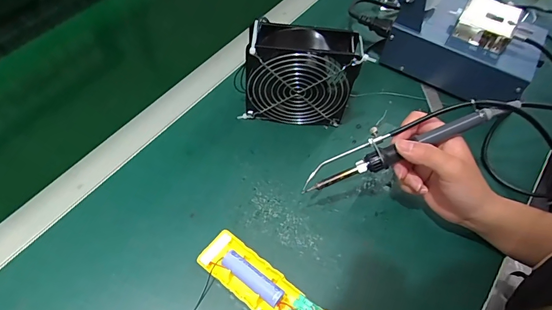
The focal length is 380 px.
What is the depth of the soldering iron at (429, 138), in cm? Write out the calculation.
Edge pixels: (319, 189), (514, 101)
True span across the view: about 20.8 cm
Span in the image = sqrt((514 - 319)^2 + (189 - 101)^2) = 214 px
Distance = focal length * true span / span in the image = 380 * 20.8 / 214 = 36.9 cm
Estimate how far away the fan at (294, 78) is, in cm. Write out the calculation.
Edge pixels: (244, 63), (357, 77)
True span across the view: about 13.4 cm
Span in the image = sqrt((357 - 244)^2 + (77 - 63)^2) = 114 px
Distance = focal length * true span / span in the image = 380 * 13.4 / 114 = 44.7 cm
